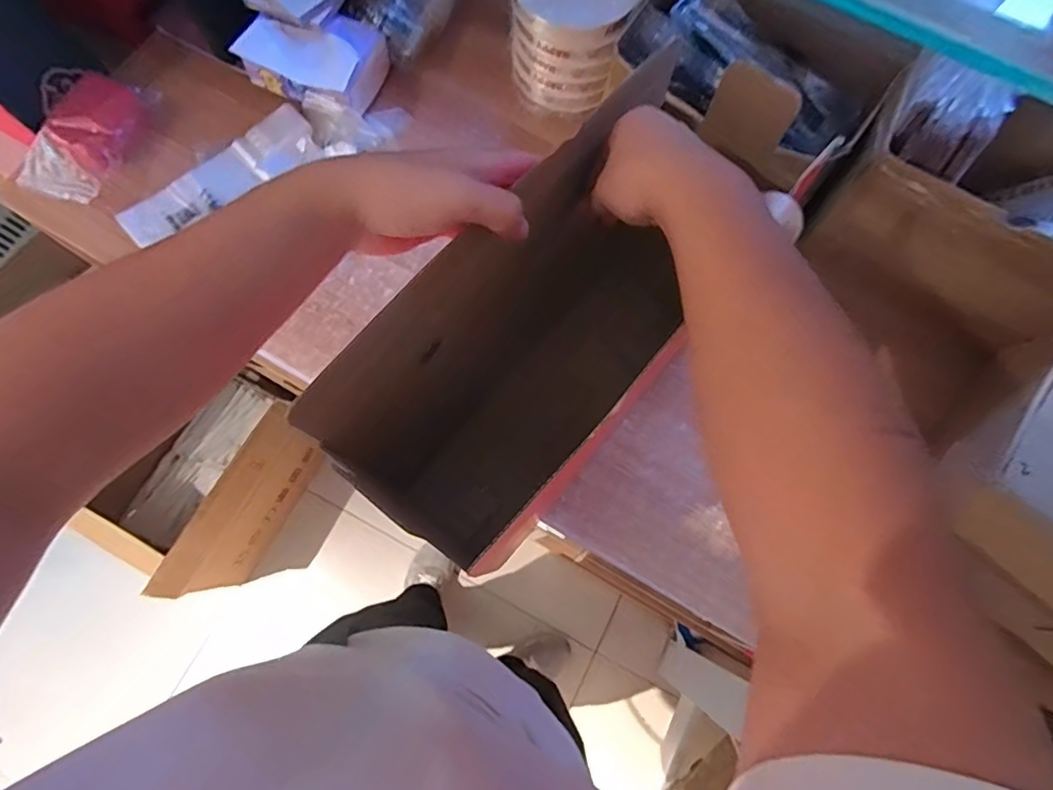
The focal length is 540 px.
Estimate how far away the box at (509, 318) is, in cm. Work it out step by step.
Edge pixels: (292, 425), (679, 41)
True size: about 44.0 cm
Size in the image = sqrt((679 - 292)^2 + (425 - 41)^2) = 545 px
Depth = focal length * true size / size in the image = 540 * 44.0 / 545 = 43.6 cm
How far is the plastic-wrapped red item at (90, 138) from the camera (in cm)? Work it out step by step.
Edge pixels: (118, 81), (48, 196)
True size: about 15.4 cm
Size in the image = sqrt((118 - 48)^2 + (196 - 81)^2) = 135 px
Depth = focal length * true size / size in the image = 540 * 15.4 / 135 = 61.6 cm
